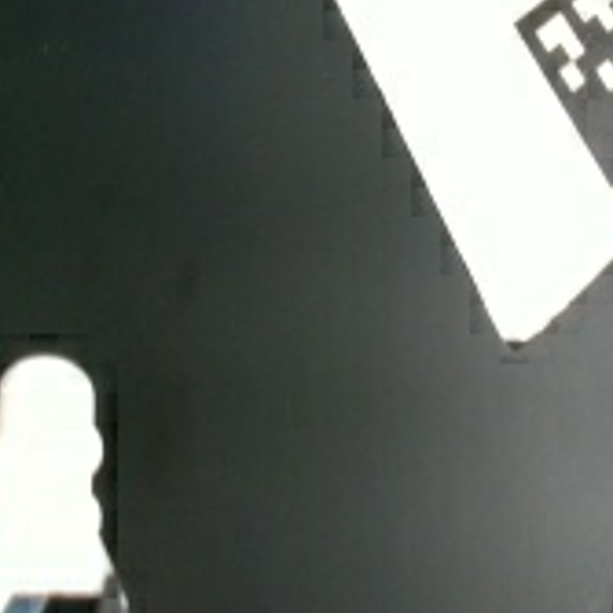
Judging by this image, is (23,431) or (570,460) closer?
(23,431)

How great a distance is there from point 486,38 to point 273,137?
0.079 m

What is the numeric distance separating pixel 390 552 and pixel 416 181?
0.070 m

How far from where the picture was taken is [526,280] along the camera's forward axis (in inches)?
6.81

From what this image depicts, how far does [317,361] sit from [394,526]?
0.111 feet

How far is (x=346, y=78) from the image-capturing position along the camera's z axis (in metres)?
0.197

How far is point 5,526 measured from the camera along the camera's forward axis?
119 millimetres

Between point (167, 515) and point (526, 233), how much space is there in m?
0.116

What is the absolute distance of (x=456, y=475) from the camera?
0.154 meters

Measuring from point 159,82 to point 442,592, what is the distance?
127 millimetres

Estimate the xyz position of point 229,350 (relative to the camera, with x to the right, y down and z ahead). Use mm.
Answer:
(-22, 7, 164)

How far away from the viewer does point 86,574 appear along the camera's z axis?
11.9 cm

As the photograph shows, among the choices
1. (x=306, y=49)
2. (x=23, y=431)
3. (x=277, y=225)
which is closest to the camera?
(x=23, y=431)

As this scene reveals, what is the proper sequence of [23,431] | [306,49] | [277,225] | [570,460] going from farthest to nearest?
[306,49] → [277,225] → [570,460] → [23,431]

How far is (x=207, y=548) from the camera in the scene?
0.480ft

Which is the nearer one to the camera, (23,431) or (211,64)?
(23,431)

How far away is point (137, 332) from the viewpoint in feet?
0.543

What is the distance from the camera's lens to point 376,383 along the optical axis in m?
0.162

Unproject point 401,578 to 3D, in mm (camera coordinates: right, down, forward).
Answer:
(24, 39, 145)

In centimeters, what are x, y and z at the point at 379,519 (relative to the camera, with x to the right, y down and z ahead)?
(1.9, 3.1, 15.0)

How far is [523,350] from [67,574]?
12.3 cm

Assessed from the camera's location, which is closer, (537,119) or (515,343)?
(515,343)

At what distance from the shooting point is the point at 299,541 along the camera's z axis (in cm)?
14.8
